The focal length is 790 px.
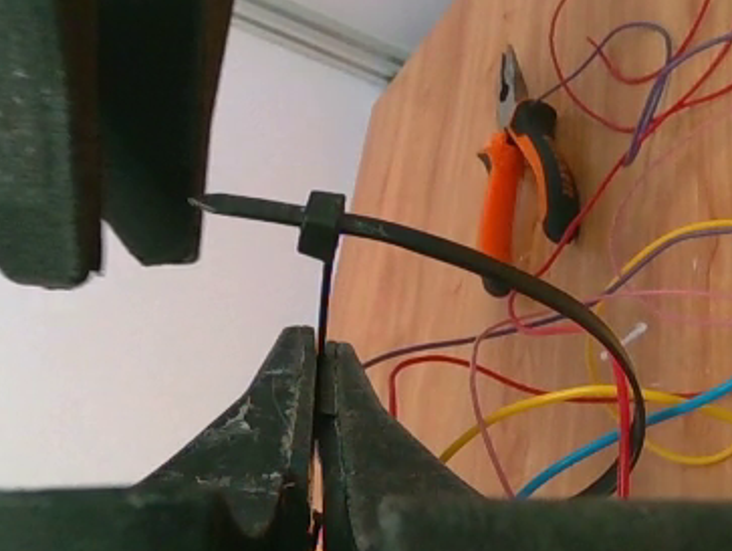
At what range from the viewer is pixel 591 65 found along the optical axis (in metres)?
0.393

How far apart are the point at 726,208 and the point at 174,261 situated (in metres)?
0.200

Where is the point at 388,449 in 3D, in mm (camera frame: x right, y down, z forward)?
(2, 20, 92)

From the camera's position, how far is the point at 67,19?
3.39 inches

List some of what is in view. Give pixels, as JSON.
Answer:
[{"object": "wires", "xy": [622, 469]}, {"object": "tie", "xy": [468, 253]}]

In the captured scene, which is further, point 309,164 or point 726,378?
point 309,164

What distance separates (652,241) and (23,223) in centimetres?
25.4

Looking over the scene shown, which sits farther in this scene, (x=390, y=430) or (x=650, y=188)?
(x=650, y=188)

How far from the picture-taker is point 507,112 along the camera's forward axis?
42.6cm

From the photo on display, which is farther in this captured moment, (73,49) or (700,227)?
(700,227)

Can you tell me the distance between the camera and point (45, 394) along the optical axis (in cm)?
62.0

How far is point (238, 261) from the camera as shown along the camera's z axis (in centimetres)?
72.1

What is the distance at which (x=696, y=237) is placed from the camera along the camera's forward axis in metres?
0.280

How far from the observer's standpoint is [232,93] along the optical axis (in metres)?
0.783

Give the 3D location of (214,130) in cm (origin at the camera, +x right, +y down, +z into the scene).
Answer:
(-14.9, -14.2, 76.2)

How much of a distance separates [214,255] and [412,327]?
27.6cm

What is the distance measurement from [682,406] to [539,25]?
0.287 m

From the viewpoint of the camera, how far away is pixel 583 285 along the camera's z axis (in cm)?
33.6
